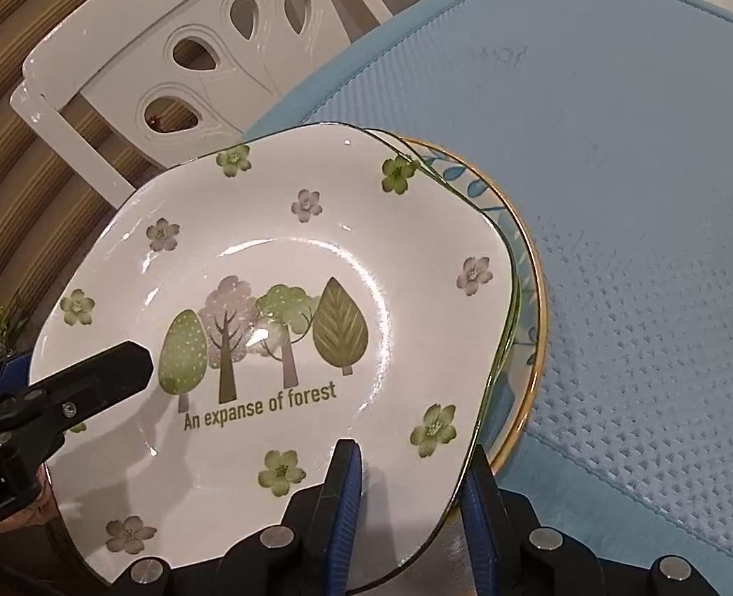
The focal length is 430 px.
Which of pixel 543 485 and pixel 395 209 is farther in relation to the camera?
pixel 395 209

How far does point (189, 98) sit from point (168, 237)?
0.703 ft

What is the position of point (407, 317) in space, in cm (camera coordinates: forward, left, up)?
(16.0, -1.5, -0.7)

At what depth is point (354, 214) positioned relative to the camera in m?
0.183

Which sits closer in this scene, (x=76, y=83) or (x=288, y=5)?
(x=76, y=83)

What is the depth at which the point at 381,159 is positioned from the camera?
17.4 cm

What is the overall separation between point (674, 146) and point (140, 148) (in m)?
0.404

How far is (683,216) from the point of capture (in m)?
0.167

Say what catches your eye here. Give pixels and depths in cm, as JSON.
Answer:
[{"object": "blue mat", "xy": [715, 165], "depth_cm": 17.3}]

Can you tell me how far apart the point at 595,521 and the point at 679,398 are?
6.0 centimetres

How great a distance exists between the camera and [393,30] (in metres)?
0.317

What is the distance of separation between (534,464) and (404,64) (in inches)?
10.91

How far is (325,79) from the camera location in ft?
0.992

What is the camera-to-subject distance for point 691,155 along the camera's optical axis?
181 millimetres

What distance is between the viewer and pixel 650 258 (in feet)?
0.536

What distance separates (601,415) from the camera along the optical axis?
0.462 feet

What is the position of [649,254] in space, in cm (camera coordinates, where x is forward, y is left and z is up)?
(16.4, -12.7, 2.3)

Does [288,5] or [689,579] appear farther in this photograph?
[288,5]
